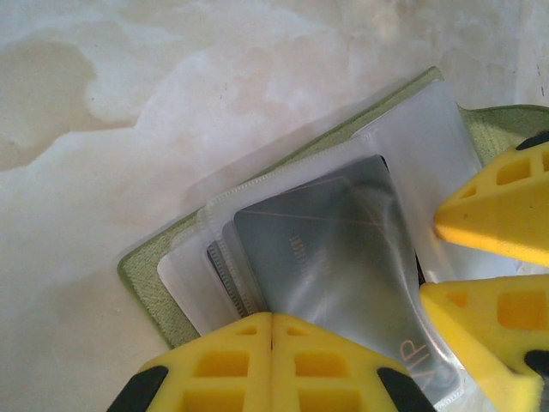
Does the end effector need a leftward or rightward shift to align with the dark silver-grey credit card at (330, 258)?

right

find the forward offset of the dark silver-grey credit card at (330, 258) from the fingertips along the approach axis
Use millimetres.

17 millimeters

State the up/down offset of the dark silver-grey credit card at (330, 258) from the gripper's pointing line in the gripper frame. Use millimetres.

13 millimeters up

